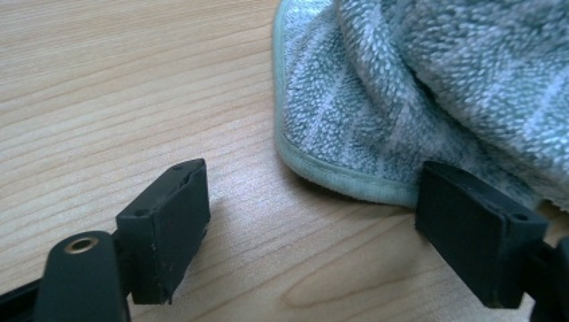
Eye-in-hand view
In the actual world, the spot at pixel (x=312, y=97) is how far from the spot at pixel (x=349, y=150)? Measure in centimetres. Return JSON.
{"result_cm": 2.3}

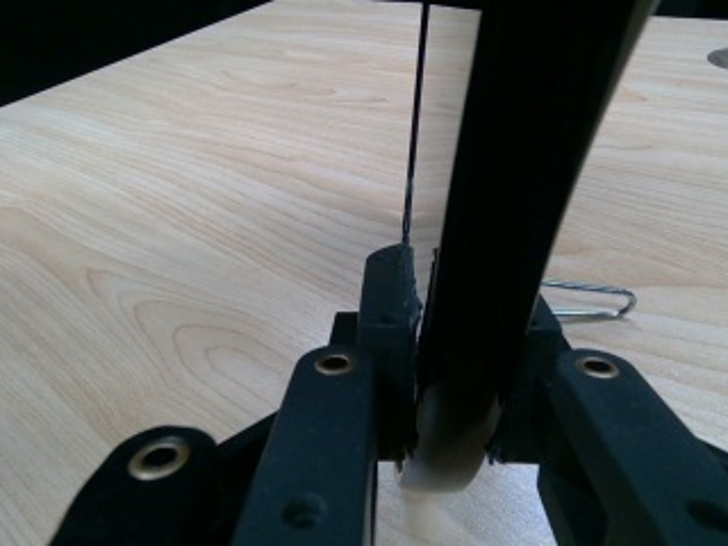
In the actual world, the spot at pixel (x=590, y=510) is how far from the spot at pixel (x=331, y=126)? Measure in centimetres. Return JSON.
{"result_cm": 31.0}

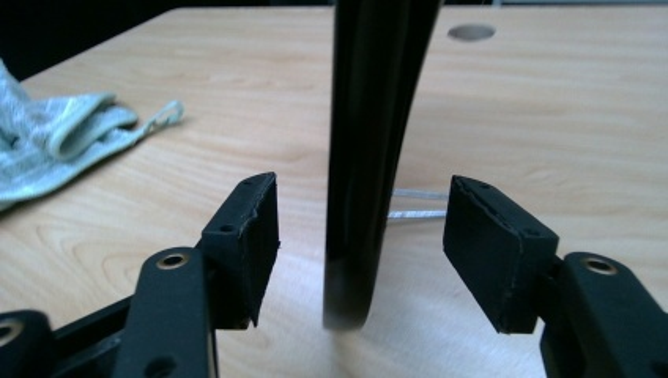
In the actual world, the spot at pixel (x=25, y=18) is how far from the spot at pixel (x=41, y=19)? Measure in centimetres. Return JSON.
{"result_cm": 3.9}

